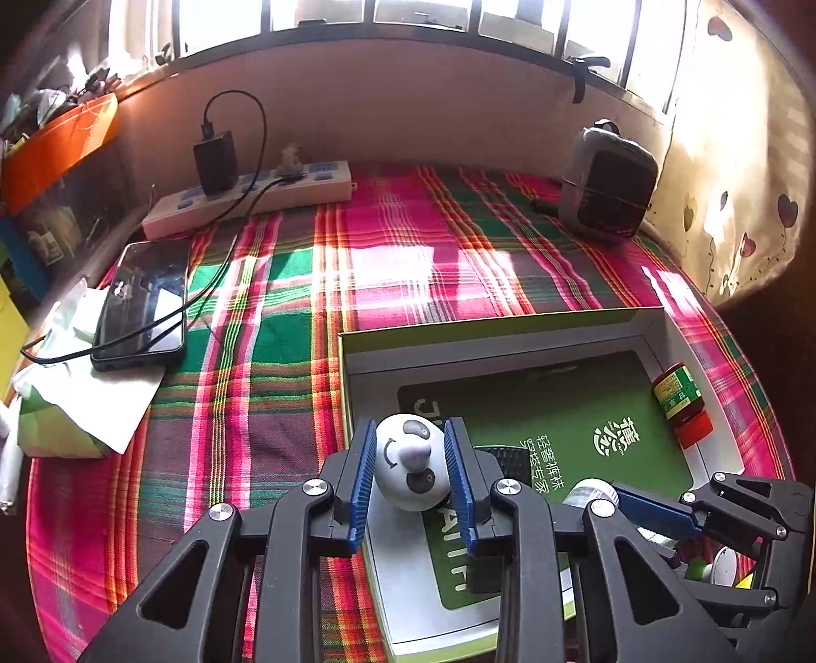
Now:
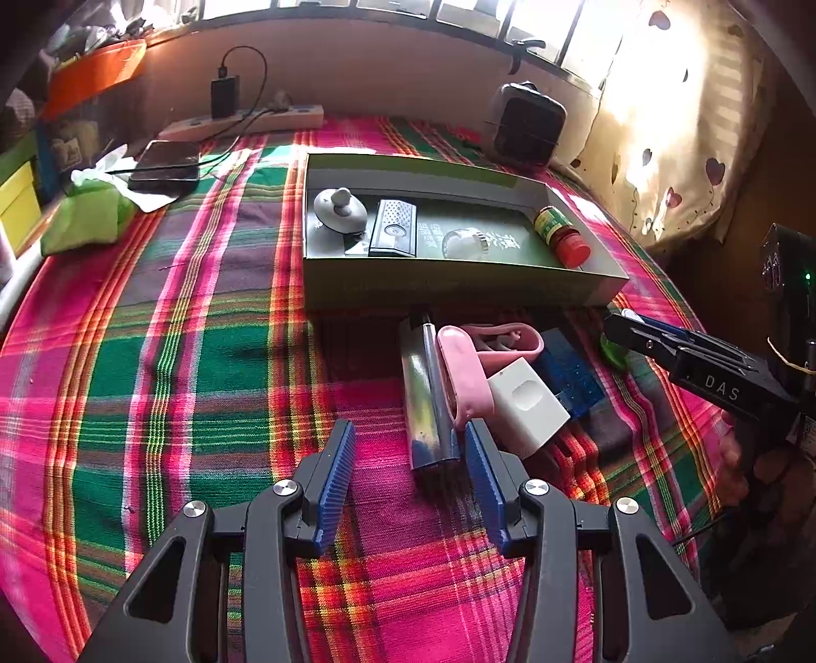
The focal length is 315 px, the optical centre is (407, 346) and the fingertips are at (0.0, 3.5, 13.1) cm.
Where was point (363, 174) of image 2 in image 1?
[431, 349]
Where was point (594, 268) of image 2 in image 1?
[712, 450]
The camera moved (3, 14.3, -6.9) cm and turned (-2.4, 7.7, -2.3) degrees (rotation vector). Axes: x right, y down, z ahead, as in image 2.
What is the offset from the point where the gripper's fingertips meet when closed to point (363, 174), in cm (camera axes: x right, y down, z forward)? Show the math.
Same point in image 1: (431, 349)
Lens distortion: too large to triangulate
Depth by eye ≈ 24.1 cm
Right of the camera ≈ -3.8 cm
Down from the camera ≈ -14.8 cm
Offset = (right, down, depth) - fingertips = (-3.8, -14.8, 24.1) - (0.0, 3.5, 13.1) = (-3.8, -18.3, 11.0) cm
Between the fingers? no
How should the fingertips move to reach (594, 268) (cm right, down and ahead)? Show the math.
Same point in image 1: (712, 450)
Lens distortion: too large to triangulate
Depth by eye ≈ 24.0 cm
Right of the camera ≈ 16.8 cm
Down from the camera ≈ -7.0 cm
Offset = (right, down, depth) - fingertips = (16.8, -7.0, 24.0) - (0.0, 3.5, 13.1) = (16.8, -10.5, 10.9) cm
Between the fingers? no
